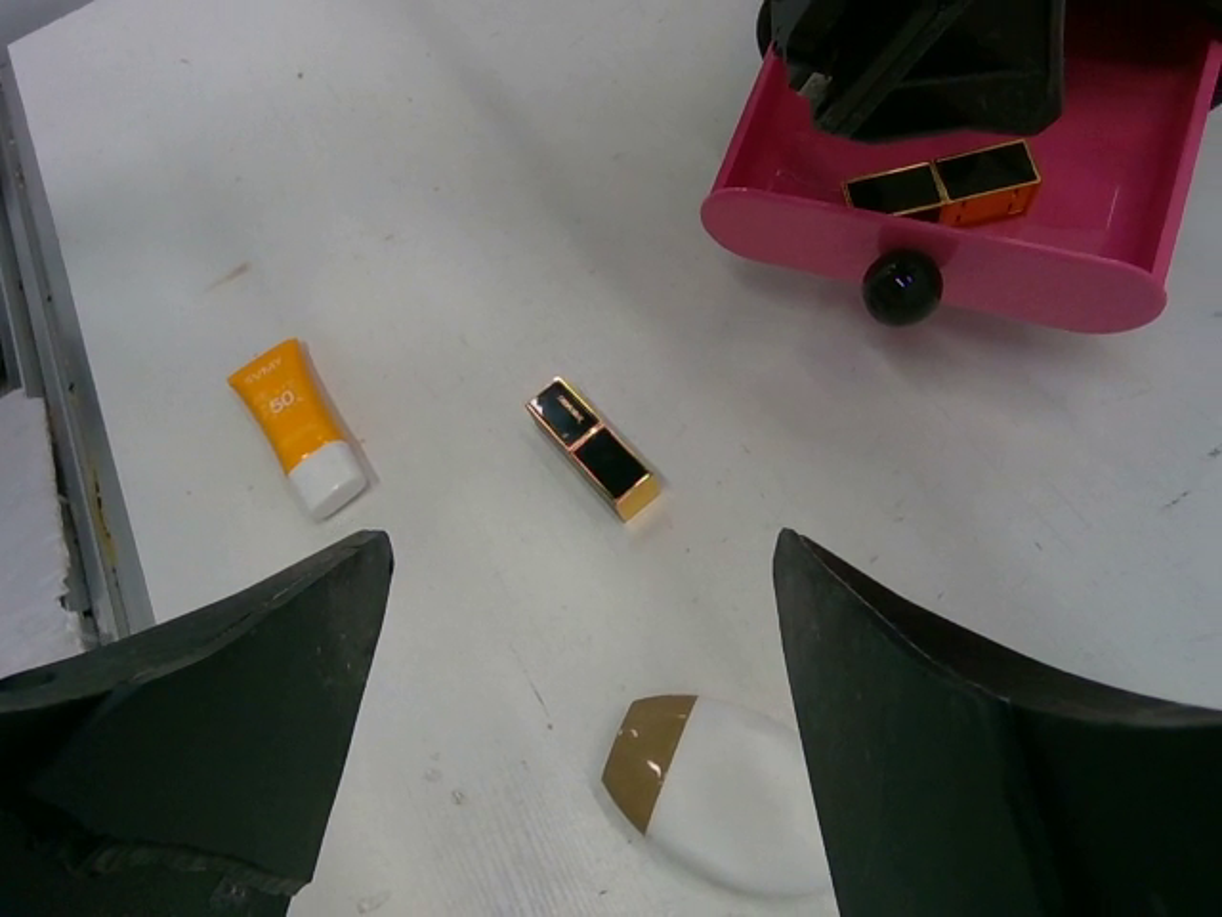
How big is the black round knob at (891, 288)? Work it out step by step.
Physical span ≈ 2.9 cm
Edges: (863, 288), (942, 288)
Span in the image = 942 - 863 = 79 px
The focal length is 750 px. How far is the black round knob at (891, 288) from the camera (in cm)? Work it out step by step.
Distance = focal length * physical span / span in the image = 750 * 2.9 / 79 = 27.5 cm
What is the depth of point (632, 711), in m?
0.301
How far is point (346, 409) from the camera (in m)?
0.415
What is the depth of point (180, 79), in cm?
58.6
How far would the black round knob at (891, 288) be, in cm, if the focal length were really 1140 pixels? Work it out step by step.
Distance = focal length * physical span / span in the image = 1140 * 2.9 / 79 = 41.8 cm
